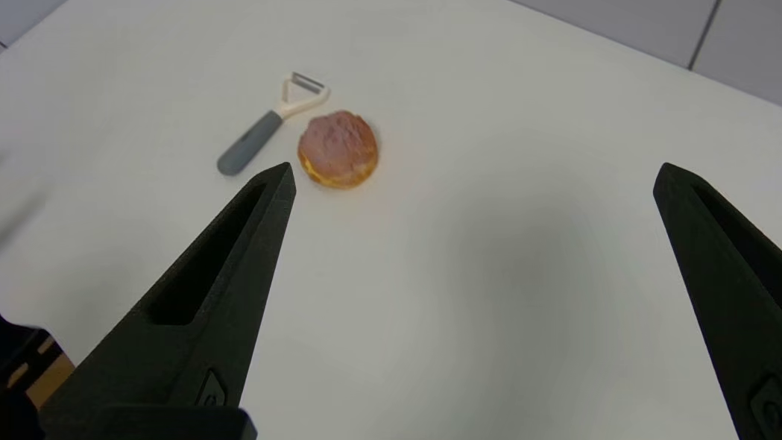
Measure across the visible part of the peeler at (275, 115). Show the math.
Actual size ≈ 15.6 cm
Edges: (217, 168), (315, 80)
Size in the image = √((315 − 217)² + (168 − 80)²) = 132 px
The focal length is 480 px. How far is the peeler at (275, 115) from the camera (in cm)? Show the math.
Depth = focal length × actual size ÷ size in the image = 480 × 15.6 ÷ 132 = 56.7 cm
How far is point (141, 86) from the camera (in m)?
0.634
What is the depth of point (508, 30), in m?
0.584
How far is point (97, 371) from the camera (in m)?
0.071
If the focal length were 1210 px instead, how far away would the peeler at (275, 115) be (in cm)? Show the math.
Depth = focal length × actual size ÷ size in the image = 1210 × 15.6 ÷ 132 = 143.0 cm
